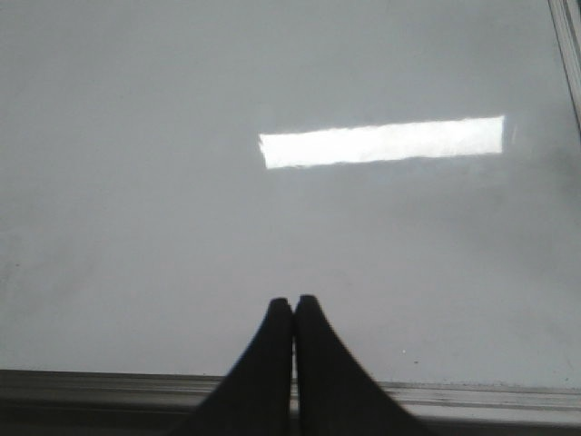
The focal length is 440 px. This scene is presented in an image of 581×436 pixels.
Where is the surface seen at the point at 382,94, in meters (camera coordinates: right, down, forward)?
(0.063, -0.082, 0.319)

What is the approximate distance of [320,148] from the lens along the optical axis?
0.313 meters

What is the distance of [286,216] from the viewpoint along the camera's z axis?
0.985 feet

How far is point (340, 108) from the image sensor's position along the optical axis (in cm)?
32.1

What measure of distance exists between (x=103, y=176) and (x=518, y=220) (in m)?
0.286

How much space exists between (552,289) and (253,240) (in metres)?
0.183

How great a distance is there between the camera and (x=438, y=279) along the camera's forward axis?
27.3cm

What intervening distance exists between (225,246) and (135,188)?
0.272 feet

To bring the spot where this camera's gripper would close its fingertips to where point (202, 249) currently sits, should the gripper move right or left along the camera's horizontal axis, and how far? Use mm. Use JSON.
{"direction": "left", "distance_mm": 63}

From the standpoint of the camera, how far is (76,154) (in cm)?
33.9

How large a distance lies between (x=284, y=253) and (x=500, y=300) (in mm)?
133

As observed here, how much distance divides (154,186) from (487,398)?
0.824ft

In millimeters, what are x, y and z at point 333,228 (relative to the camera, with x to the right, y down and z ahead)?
(26, 13, 293)

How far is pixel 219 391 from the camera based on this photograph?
73 mm

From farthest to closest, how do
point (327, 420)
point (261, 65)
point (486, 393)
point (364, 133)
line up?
point (261, 65), point (364, 133), point (486, 393), point (327, 420)

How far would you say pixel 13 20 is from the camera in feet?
1.292

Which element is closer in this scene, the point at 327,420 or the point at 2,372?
the point at 327,420

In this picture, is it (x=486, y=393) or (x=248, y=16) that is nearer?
(x=486, y=393)

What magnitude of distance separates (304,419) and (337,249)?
0.216 metres

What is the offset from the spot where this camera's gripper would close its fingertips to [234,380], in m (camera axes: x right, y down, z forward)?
(-0.011, -0.003, -0.041)

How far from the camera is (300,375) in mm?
84

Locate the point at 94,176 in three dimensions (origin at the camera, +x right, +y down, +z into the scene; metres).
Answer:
(-0.148, -0.024, 0.331)

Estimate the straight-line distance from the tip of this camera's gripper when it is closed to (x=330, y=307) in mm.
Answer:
164

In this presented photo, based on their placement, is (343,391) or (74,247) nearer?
(343,391)

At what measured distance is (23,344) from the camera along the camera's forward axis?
297 millimetres

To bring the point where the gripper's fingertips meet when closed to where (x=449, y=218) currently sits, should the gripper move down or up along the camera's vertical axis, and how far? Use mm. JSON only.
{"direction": "up", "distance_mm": 26}

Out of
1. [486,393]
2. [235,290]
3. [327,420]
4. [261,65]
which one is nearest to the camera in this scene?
[327,420]
